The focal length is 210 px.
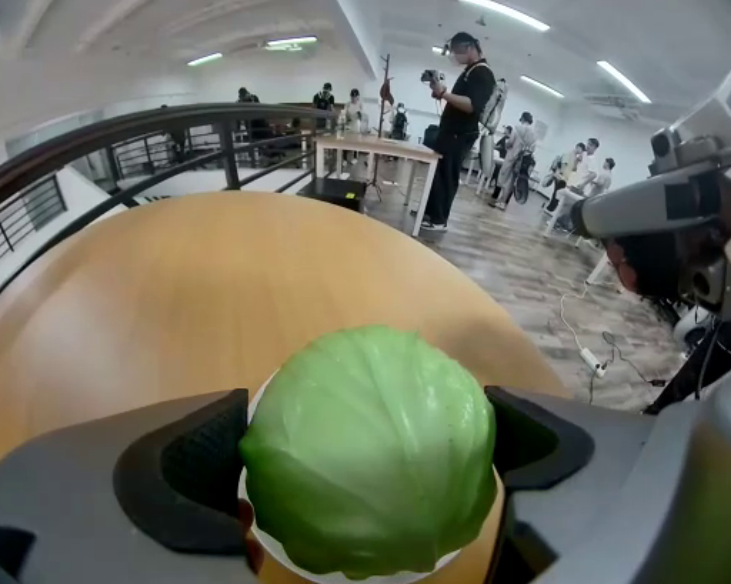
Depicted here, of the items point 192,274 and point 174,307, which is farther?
point 192,274

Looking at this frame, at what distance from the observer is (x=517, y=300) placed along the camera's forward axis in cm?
148.0

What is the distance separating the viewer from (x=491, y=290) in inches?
60.53

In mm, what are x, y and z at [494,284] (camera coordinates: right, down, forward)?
(1046, -53, 1589)

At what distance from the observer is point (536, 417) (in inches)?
2.57

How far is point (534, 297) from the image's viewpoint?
1527 millimetres

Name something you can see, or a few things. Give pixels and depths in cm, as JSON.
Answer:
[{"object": "table", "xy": [371, 143], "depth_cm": 147.3}, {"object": "cabbage", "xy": [369, 451], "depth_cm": 6.7}]

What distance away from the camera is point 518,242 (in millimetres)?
2287

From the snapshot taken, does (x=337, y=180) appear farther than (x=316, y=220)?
Yes

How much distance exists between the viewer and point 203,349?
5.93 inches

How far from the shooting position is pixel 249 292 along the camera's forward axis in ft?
0.67

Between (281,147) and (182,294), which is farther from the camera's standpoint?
(281,147)

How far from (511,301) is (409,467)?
177.2 cm

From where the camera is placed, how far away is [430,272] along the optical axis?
0.26 metres

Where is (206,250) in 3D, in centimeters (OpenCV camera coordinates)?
(-21.1, -5.3, 24.6)

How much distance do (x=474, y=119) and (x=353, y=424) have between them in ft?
6.65

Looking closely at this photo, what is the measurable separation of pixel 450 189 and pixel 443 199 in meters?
0.12

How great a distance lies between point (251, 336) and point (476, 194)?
451.3 centimetres
